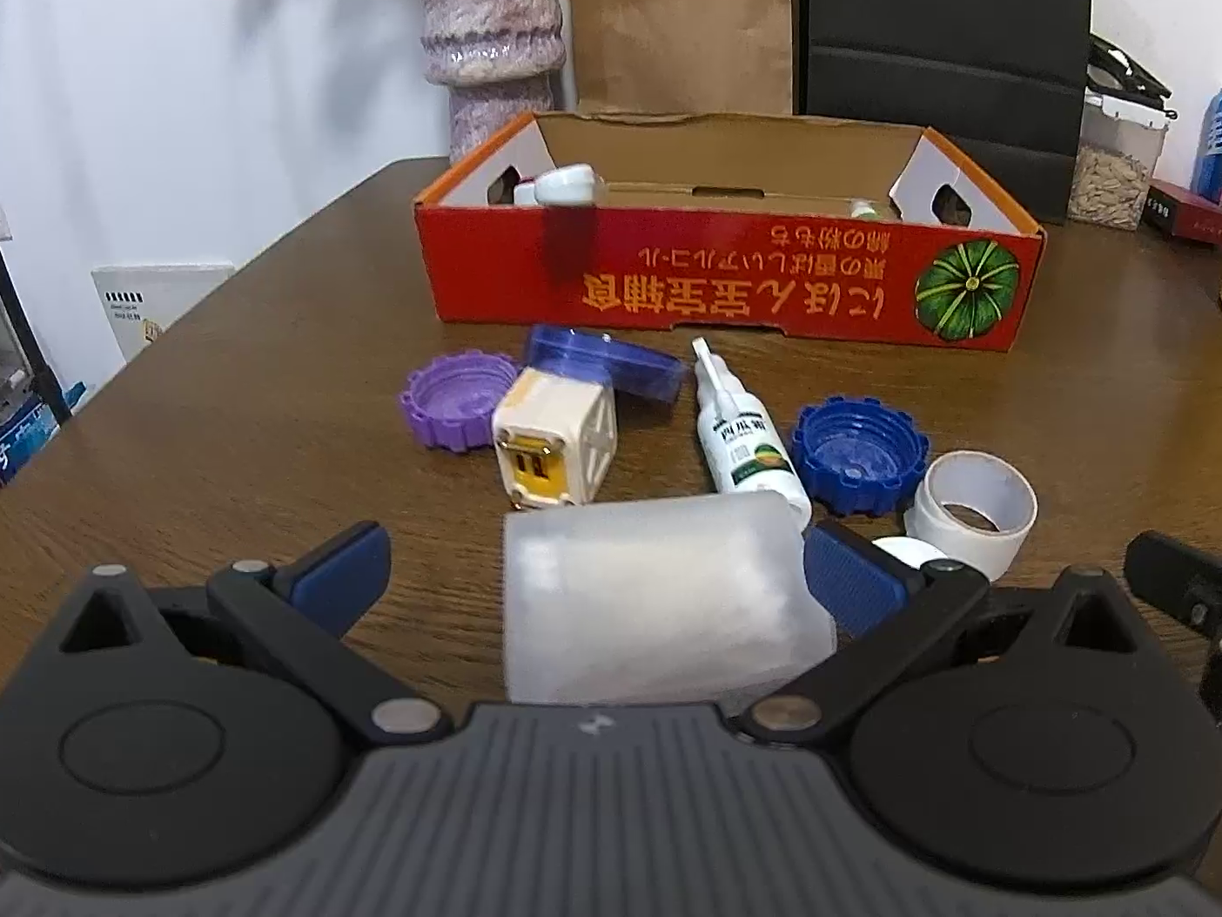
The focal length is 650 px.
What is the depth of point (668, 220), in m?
0.294
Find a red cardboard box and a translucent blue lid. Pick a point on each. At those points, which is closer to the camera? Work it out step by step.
Red cardboard box: pixel (725, 219), depth ≈ 28.9 cm
Translucent blue lid: pixel (590, 356), depth ≈ 23.8 cm
Compare the depths: 23.8 < 28.9
Closer: translucent blue lid
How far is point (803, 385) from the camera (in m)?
0.290
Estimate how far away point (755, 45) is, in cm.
49.1
